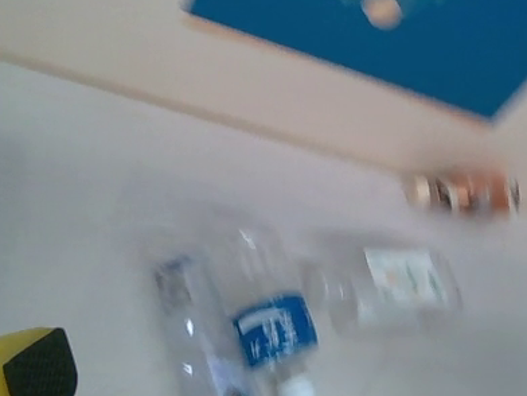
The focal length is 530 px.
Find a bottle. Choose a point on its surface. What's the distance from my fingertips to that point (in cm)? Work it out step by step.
Where the fingertips would meet: pixel (334, 354), depth: about 9.4 cm
Bottle: pixel (219, 387), depth: about 40.2 cm
Ahead = object depth - fingertip depth = 40.2 - 9.4 = 30.8 cm
Right of the fingertips: about -8.3 cm
Down from the fingertips: about 14.1 cm
Distance = sqrt(ahead^2 + right^2 + down^2) = sqrt(30.8^2 + (-8.3)^2 + 14.1^2) = 34.9 cm
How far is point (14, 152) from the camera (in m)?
0.491
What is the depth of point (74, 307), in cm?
42.5
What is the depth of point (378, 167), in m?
0.738
